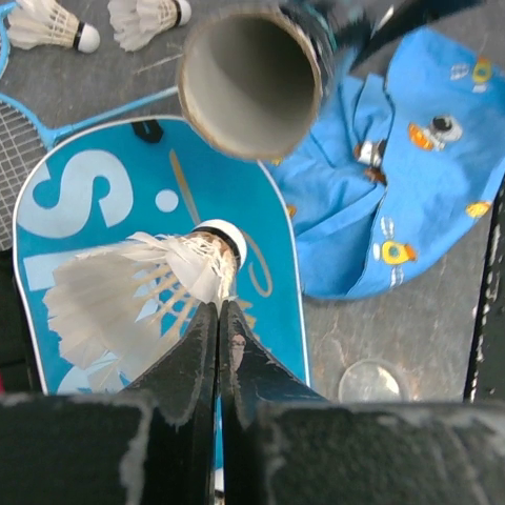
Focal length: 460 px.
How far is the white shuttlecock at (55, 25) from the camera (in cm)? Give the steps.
True size ≈ 8.0 cm
Edge pixels: (8, 23), (93, 27)
Size in pixels = sqrt((93 - 8)^2 + (27 - 23)^2) = 85 px
Distance from the camera = focal length * true size / size in pixels = 460 * 8.0 / 85 = 43.3 cm
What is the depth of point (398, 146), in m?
0.46
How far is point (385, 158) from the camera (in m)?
0.45
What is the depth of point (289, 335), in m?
0.39
